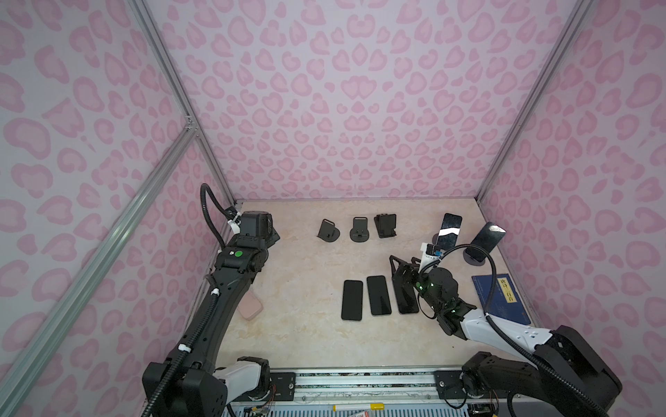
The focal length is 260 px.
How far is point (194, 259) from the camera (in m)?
0.988
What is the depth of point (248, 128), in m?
0.985
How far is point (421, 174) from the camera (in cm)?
116.6
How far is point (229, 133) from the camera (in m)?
0.996
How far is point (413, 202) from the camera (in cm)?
122.4
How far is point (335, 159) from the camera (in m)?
1.098
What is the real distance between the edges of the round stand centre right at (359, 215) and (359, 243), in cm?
12.9
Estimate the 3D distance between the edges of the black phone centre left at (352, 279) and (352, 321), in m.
0.145
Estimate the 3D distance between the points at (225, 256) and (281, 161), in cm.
65.1
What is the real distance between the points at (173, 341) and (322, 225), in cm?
64.0
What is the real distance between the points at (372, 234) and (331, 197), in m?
0.290
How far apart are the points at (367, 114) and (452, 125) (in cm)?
33.4
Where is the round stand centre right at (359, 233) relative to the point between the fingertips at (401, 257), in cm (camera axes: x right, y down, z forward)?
-12.5, -7.1, 20.2
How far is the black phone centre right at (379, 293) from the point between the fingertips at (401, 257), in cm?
17.0
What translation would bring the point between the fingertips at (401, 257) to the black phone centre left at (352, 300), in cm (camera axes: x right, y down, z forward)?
-15.7, 15.8, 5.9
